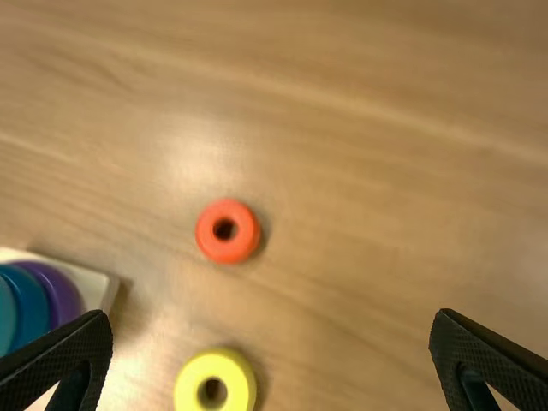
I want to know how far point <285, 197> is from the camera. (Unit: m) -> Around 0.241 m
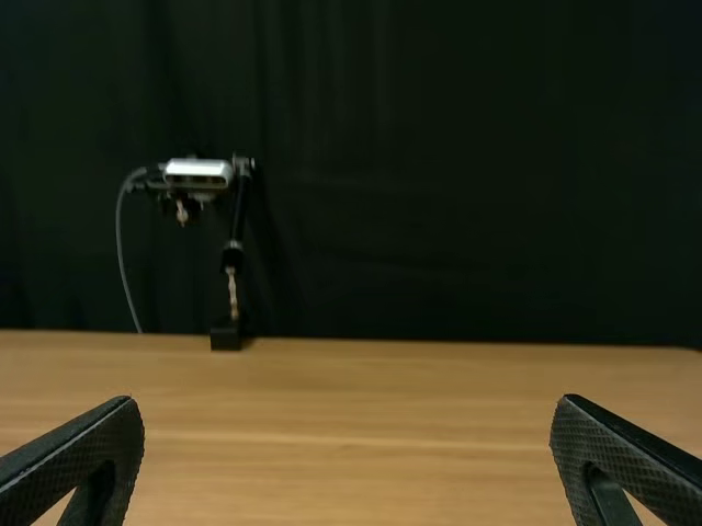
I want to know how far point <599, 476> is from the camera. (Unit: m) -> Around 0.080 m
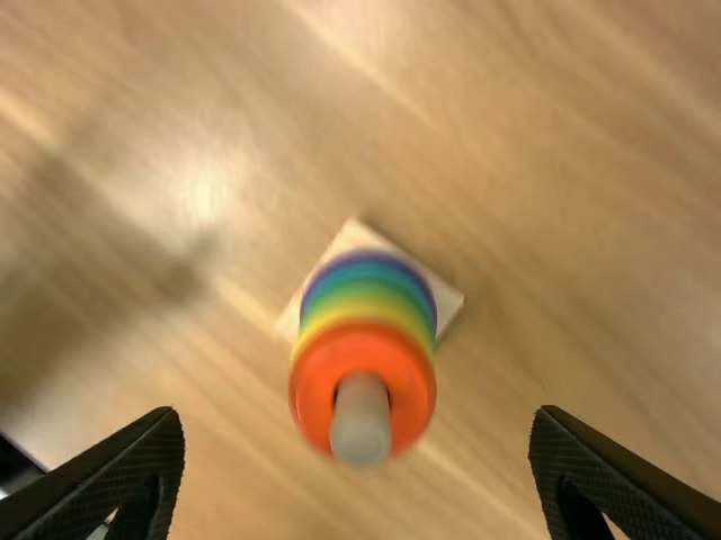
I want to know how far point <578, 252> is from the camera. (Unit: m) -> Around 0.273 m
